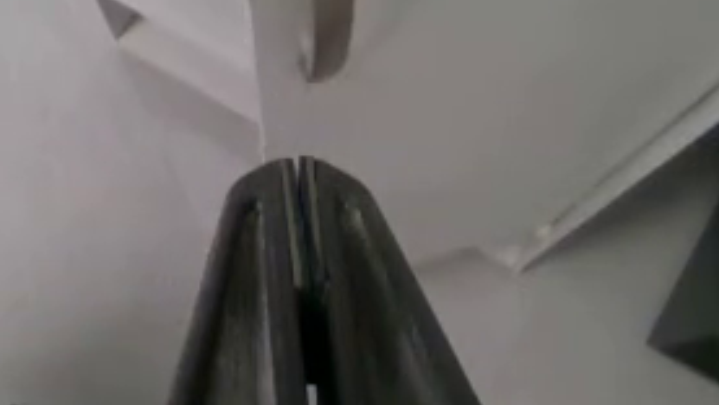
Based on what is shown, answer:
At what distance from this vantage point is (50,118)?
41.57 inches

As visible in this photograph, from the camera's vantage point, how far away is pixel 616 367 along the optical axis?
1016 millimetres

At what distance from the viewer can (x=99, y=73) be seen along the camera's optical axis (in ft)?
3.48

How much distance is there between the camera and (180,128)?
3.447ft

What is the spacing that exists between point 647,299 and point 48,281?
0.71m

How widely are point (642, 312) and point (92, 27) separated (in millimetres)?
759

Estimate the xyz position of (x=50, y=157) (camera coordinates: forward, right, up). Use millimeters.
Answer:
(1048, -398, 60)

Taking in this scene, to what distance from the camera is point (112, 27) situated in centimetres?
105.1

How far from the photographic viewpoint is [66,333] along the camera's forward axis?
3.302ft

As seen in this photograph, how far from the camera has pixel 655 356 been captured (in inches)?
40.17

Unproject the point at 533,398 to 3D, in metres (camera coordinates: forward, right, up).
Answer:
(1.001, 0.191, -0.224)

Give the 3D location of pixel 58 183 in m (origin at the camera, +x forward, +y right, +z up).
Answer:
(1.042, -0.386, 0.026)

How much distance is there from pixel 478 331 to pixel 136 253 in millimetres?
422

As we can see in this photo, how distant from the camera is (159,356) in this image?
1007mm

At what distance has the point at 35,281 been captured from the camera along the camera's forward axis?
1.02 m
